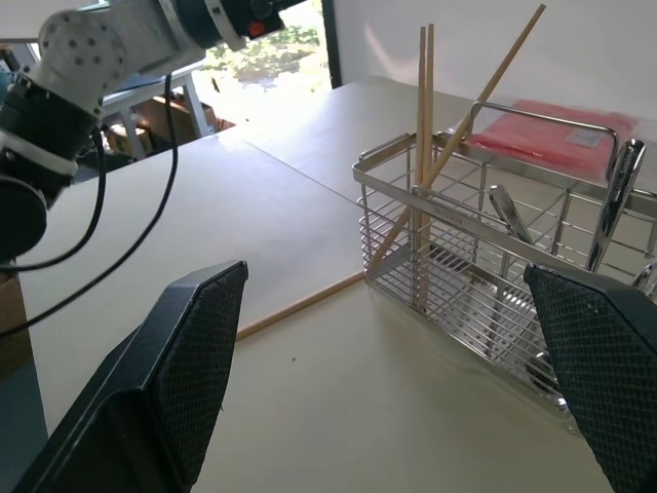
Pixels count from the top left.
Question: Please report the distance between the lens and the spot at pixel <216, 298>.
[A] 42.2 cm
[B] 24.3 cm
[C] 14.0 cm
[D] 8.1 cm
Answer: [D]

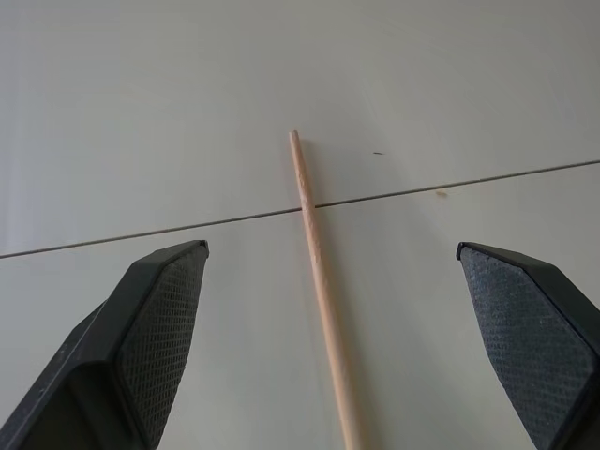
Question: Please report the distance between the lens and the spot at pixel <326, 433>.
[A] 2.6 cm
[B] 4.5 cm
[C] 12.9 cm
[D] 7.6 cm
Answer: [C]

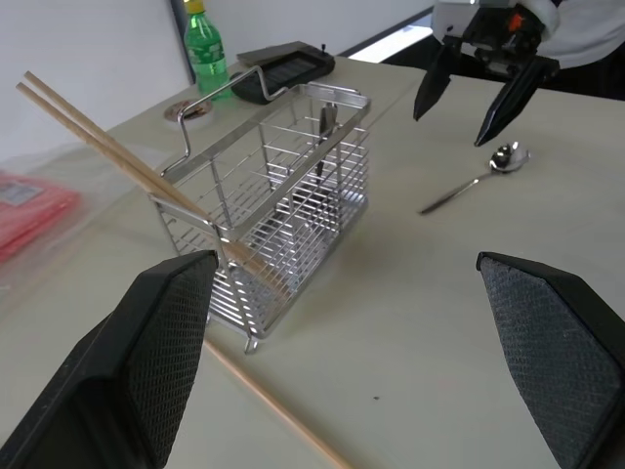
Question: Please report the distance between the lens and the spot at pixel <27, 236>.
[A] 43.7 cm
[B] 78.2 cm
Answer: [A]

